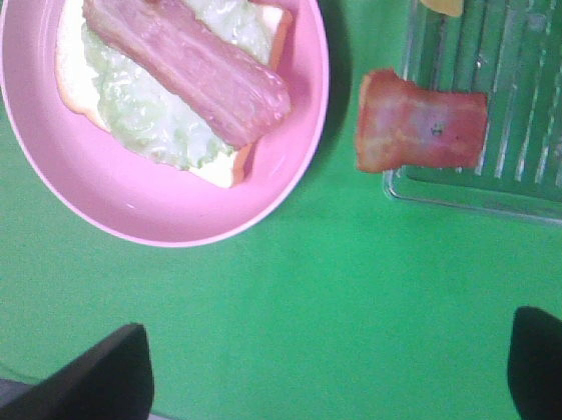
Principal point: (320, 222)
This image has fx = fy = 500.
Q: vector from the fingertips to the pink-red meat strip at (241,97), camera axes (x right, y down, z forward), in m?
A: [-0.049, -0.108, 0.165]
